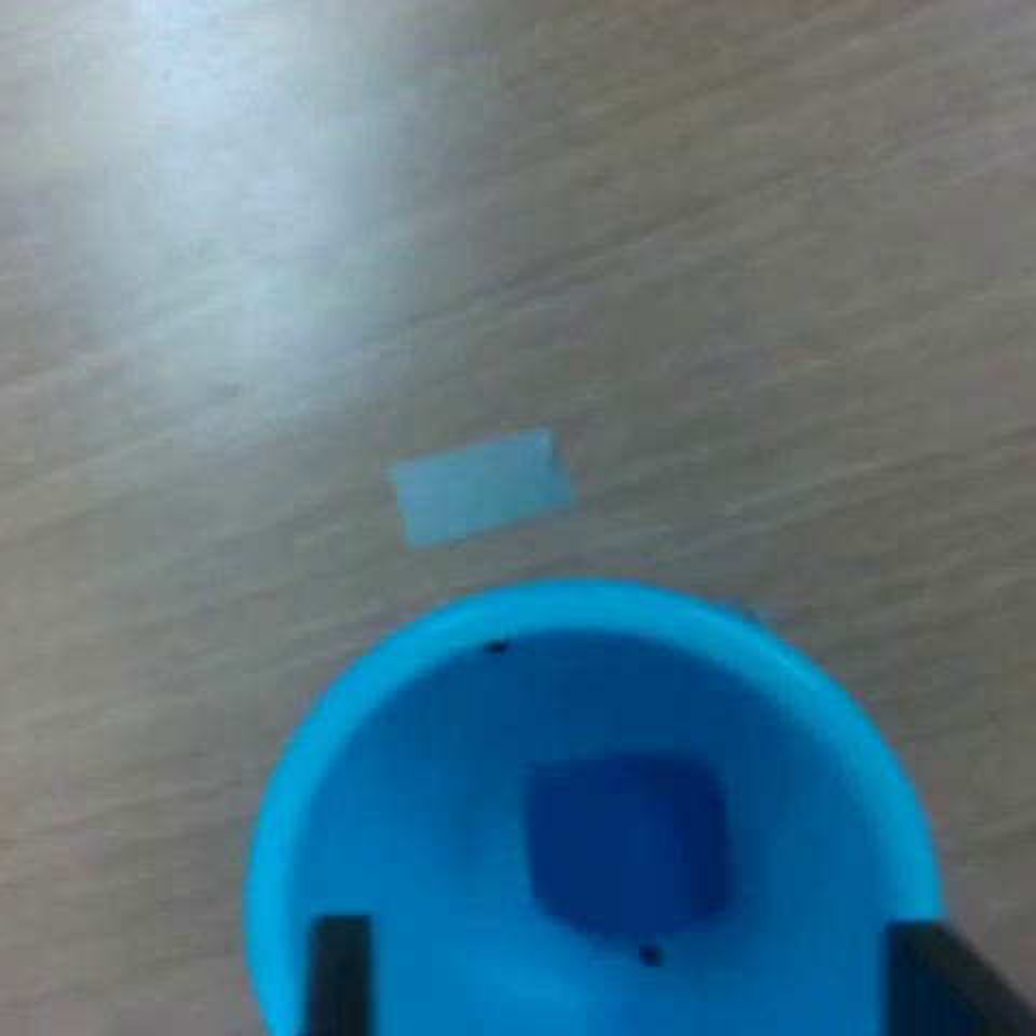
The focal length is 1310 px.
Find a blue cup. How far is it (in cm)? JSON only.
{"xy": [385, 799], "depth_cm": 24.9}
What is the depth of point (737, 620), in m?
0.190
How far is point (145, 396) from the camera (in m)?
0.273
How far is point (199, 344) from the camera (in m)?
0.270
